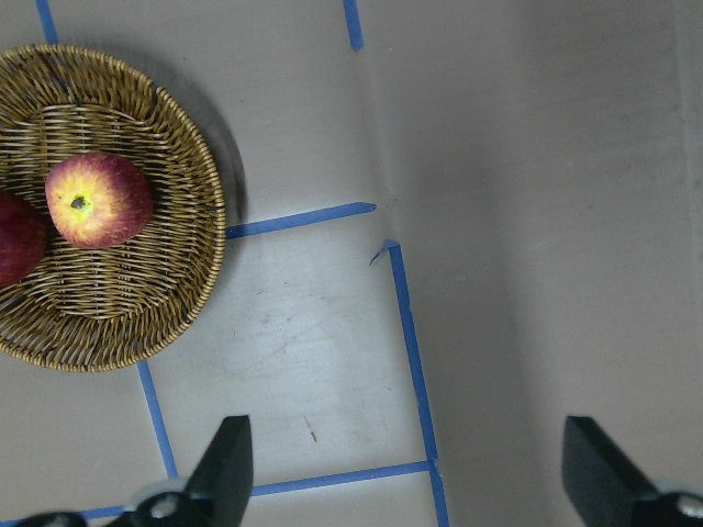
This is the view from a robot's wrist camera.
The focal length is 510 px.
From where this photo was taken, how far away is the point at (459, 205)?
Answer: 0.411 m
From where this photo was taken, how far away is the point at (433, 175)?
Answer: 0.408 m
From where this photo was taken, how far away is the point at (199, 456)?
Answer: 0.461 m
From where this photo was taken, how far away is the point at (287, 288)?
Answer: 0.429 m
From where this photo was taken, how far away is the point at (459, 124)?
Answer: 0.400 m
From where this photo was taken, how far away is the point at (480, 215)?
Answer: 0.412 m
